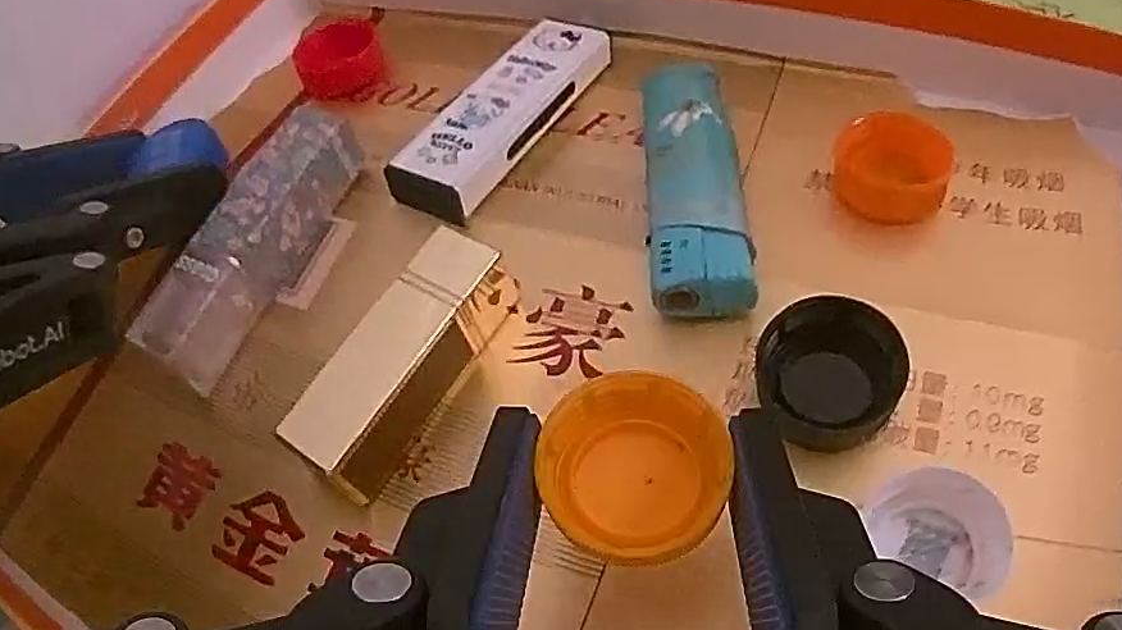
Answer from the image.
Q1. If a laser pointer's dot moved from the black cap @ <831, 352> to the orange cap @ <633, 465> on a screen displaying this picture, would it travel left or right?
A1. left

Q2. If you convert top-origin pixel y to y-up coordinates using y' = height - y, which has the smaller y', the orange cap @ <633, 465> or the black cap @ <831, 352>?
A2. the orange cap

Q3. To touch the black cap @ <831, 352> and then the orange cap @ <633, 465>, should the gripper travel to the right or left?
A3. left

